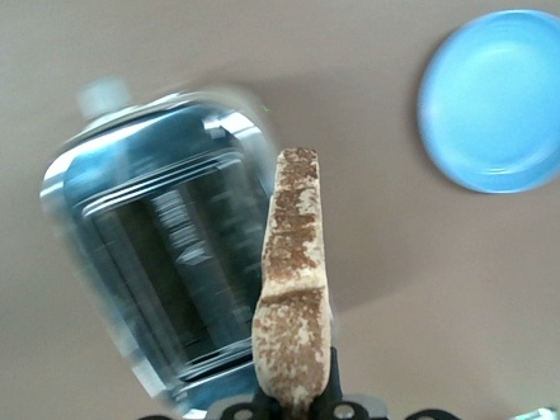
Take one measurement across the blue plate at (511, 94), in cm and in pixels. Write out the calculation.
True span ≈ 19.7 cm
Edges: (509, 12), (509, 192)
Span in pixels = 192 - 12 = 180 px
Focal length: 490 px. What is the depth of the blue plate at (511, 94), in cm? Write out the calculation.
Depth = focal length * true span / span in pixels = 490 * 19.7 / 180 = 53.6 cm
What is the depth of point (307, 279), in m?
0.140
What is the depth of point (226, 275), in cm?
37.1
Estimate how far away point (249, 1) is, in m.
0.487
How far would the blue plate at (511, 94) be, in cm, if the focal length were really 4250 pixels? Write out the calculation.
Depth = focal length * true span / span in pixels = 4250 * 19.7 / 180 = 465.1 cm
